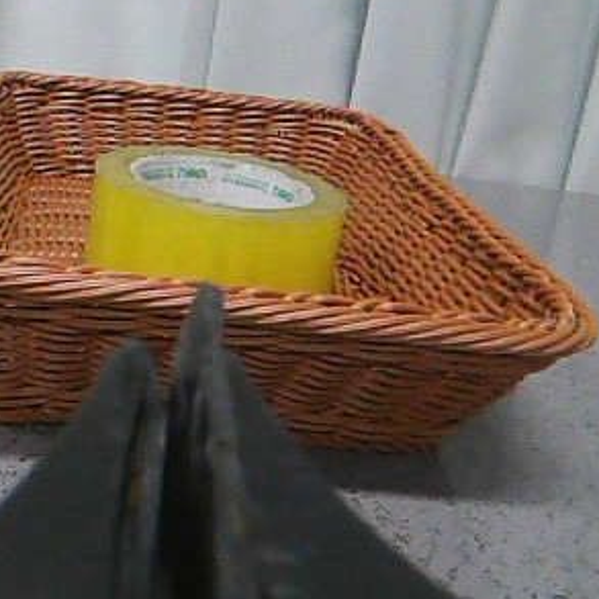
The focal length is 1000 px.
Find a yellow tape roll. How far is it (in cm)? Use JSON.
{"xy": [236, 219], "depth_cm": 38.7}
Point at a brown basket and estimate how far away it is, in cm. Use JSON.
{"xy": [328, 366], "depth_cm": 31.6}
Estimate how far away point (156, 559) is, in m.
0.094
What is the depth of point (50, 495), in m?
0.083
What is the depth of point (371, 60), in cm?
77.9
